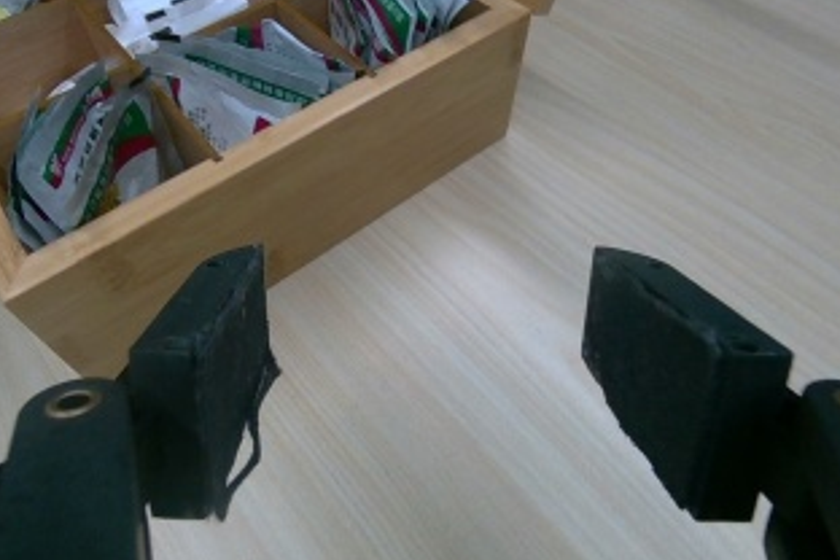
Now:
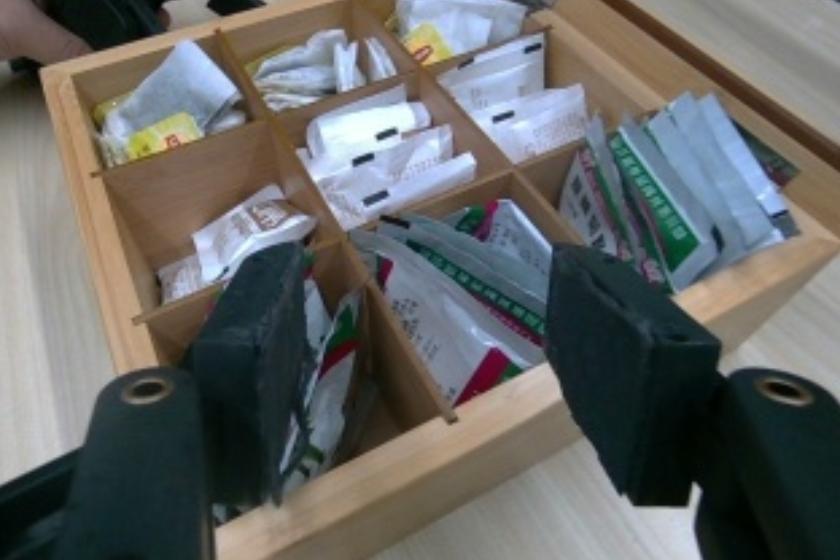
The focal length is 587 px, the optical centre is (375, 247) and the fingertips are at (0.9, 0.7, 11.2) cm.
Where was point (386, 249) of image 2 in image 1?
[171, 67]
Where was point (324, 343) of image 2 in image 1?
[116, 130]
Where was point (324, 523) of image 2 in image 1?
[120, 235]
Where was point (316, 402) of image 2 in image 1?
[124, 187]
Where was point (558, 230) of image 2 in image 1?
[323, 42]
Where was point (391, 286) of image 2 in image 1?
[184, 100]
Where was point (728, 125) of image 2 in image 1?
out of view
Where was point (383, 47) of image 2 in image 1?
out of view
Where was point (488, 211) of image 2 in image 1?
[257, 31]
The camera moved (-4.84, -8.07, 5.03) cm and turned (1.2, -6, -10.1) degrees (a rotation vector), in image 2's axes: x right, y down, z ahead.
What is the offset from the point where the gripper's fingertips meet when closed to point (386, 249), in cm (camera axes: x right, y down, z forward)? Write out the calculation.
Match in image 1: (171, 67)
Lens distortion: small
With the camera's turn undone = (171, 67) rotated by (-1.2, 6, 10.1) degrees = (271, 58)
Shift in y = 58 - 249 = -191 px
Pixels from centre = 58 - 247 = -189 px
Depth = (focal length * move down - pixels from centre * move ahead) / shift = (587 * (-8.07) - (-189) * 5.03) / (-191) = (-4737.09 - (-950.67)) / (-191) = -3786.42 / (-191) = 19.8 cm
Right of the camera = (x - centre x) * depth / focal length = (386 - 375) * 19.8 / 587 = 0.4 cm
Down from the camera = (y - centre y) * depth / focal length = (249 - 247) * 19.8 / 587 = 0.1 cm
Offset = (right, down, depth) - fingertips = (0.4, 0.1, 19.8) - (0.9, 0.7, 11.2) = (-0.5, -0.6, 8.6) cm
Between the fingers? no
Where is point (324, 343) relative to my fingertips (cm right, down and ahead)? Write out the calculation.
Match in image 1: (116, 130)
Lens distortion: small
With the camera's turn undone = (116, 130) rotated by (-1.2, 6, 10.1) degrees = (209, 110)
Shift in y = 110 - 343 = -233 px
Pixels from centre = 110 - 247 = -137 px
Depth = (focal length * move down - pixels from centre * move ahead) / shift = (587 * (-8.07) - (-137) * 5.03) / (-233) = (-4737.09 - (-689.11)) / (-233) = -4047.98 / (-233) = 17.4 cm
Right of the camera = (x - centre x) * depth / focal length = (324 - 375) * 17.4 / 587 = -1.5 cm
Down from the camera = (y - centre y) * depth / focal length = (343 - 247) * 17.4 / 587 = 2.8 cm
Offset = (right, down, depth) - fingertips = (-1.5, 2.8, 17.4) - (0.9, 0.7, 11.2) = (-2.4, 2.1, 6.2) cm
Between the fingers? no
